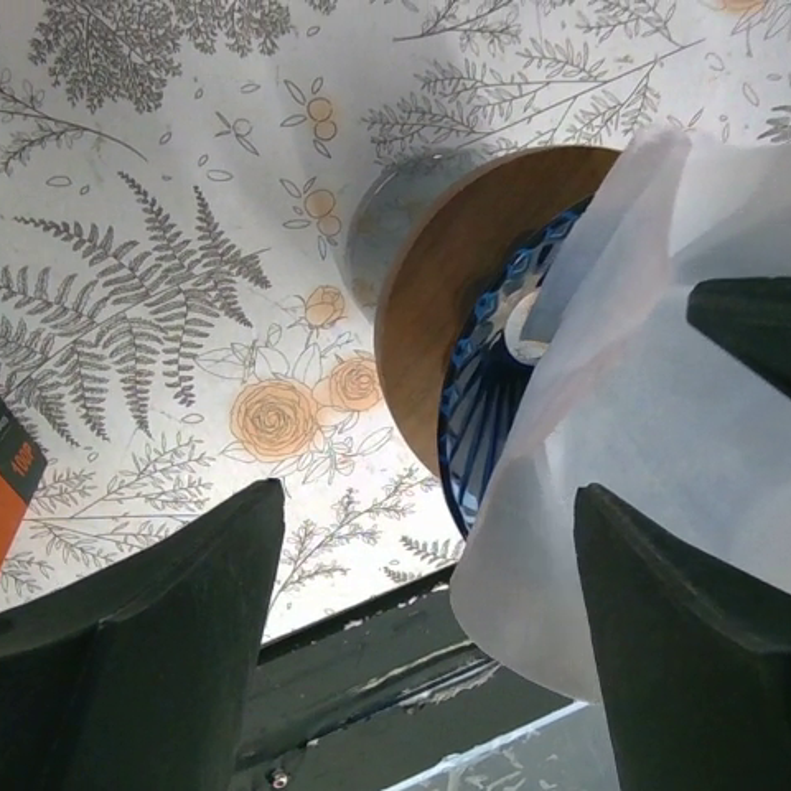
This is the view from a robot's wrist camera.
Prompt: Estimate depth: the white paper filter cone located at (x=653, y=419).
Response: approx. 6 inches

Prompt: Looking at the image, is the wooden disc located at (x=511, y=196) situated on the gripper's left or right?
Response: right

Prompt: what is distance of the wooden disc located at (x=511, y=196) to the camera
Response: approx. 7 inches

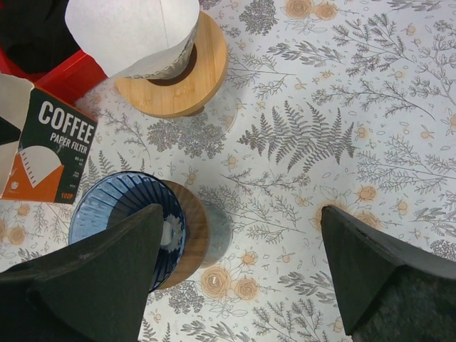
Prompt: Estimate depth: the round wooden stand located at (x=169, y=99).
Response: approx. 12 inches

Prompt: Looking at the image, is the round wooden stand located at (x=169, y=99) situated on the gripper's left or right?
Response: left

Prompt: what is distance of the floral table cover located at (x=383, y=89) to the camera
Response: approx. 16 inches

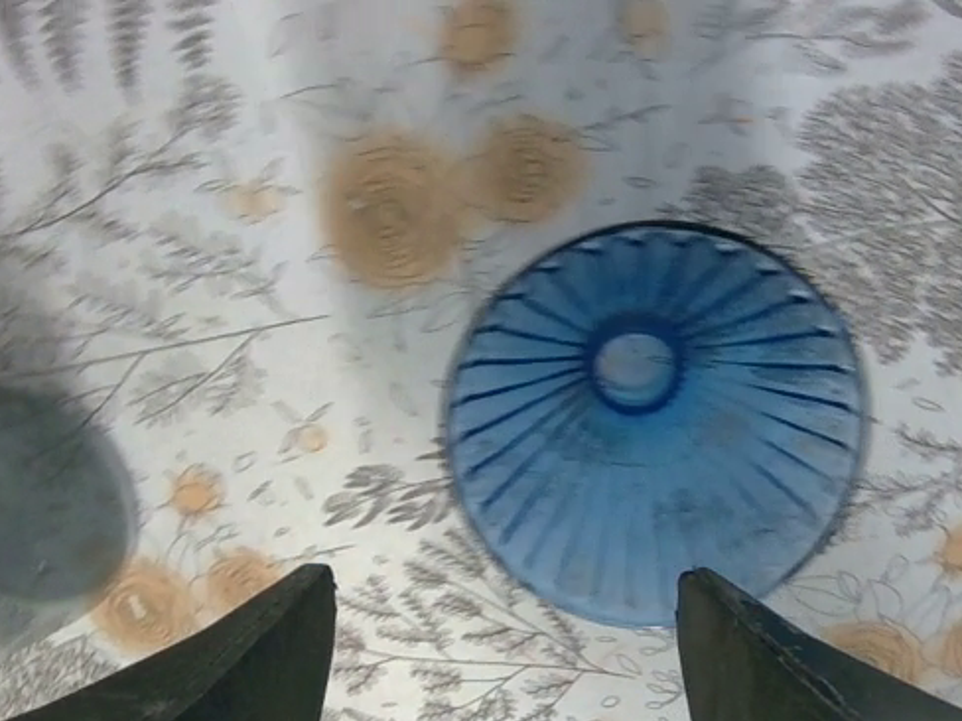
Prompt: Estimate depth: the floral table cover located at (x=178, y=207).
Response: approx. 10 inches

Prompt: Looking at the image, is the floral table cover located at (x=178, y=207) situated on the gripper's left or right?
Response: left

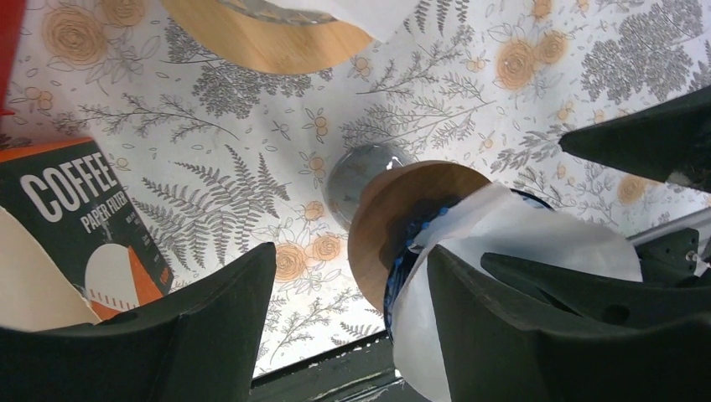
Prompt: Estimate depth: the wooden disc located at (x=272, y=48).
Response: approx. 6 inches

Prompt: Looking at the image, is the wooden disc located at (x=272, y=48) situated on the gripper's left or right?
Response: left

